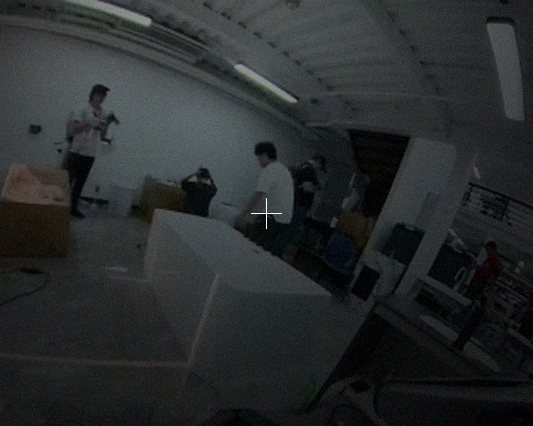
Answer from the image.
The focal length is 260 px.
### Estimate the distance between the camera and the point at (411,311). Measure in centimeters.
About 108 cm.

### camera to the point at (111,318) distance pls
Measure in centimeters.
About 132 cm.

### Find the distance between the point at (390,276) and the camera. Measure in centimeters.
About 315 cm.

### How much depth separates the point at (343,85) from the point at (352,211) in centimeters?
About 100 cm.

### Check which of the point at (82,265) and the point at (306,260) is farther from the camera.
The point at (306,260).

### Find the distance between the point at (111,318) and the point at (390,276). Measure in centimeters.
About 318 cm.

